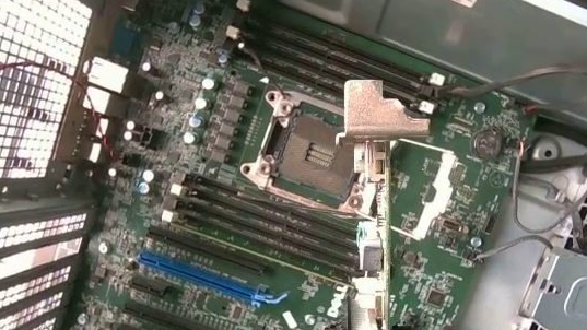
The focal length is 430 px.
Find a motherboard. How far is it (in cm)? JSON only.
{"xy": [232, 249], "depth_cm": 32.4}
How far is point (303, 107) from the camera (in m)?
0.314
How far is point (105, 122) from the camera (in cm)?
29.8
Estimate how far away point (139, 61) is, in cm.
30.7
